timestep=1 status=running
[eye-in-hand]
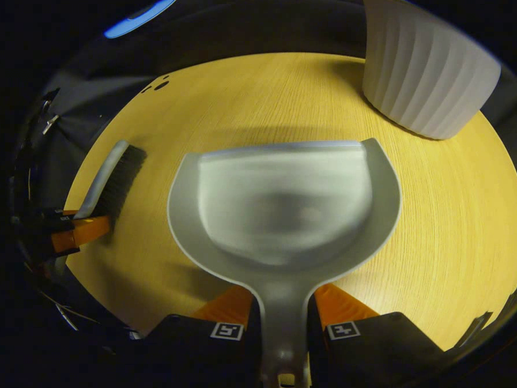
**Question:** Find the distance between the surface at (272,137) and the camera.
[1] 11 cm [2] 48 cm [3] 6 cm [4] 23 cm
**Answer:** 4

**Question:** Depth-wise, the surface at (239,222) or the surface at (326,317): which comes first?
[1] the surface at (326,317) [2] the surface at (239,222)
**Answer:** 1

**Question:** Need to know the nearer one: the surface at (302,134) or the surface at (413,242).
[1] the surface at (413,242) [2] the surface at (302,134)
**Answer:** 1

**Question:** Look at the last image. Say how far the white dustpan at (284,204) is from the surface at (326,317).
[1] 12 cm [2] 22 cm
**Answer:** 1

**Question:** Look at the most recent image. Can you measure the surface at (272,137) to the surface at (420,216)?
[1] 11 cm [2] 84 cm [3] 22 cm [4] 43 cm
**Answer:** 3

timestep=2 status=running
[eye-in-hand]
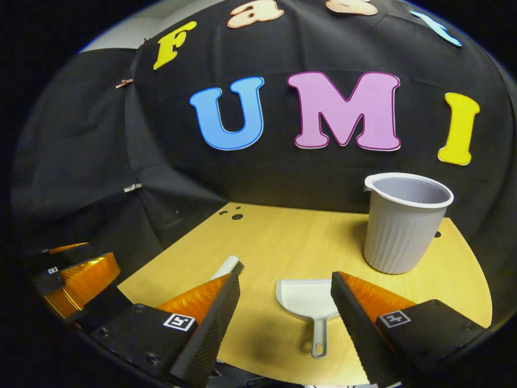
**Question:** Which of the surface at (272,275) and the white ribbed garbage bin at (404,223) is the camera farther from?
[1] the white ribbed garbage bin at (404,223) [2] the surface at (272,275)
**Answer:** 2

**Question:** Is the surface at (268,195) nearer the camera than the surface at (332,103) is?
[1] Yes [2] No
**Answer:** 2

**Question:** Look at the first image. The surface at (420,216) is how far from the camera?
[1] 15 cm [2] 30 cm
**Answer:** 1

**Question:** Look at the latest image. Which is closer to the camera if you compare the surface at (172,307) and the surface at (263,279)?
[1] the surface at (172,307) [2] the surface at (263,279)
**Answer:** 1

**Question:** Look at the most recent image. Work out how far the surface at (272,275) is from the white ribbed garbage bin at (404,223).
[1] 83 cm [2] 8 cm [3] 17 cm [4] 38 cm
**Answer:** 4

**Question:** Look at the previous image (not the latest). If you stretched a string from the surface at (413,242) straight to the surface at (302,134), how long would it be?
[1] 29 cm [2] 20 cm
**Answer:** 2

